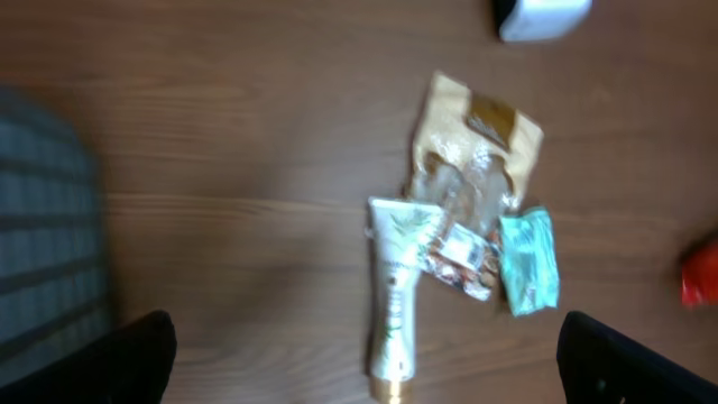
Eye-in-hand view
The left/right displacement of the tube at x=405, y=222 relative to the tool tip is 49 millimetres right.
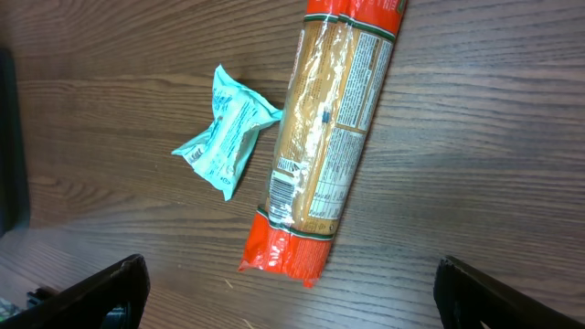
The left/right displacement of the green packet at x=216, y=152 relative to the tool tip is 78 millimetres left.
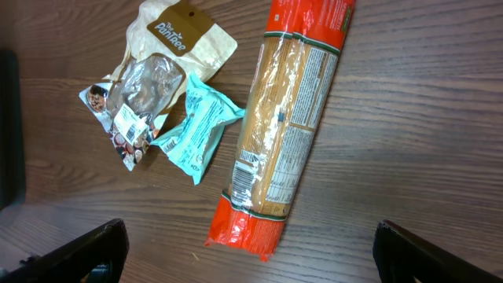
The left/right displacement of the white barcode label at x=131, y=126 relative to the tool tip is 167 millimetres left.
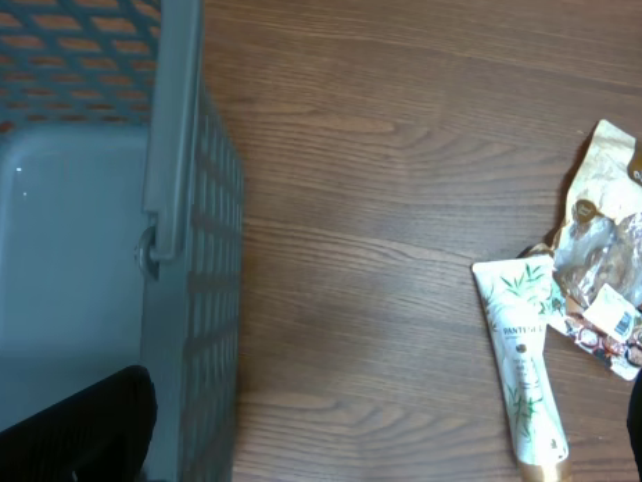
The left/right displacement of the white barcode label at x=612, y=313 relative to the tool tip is 222 millimetres right.
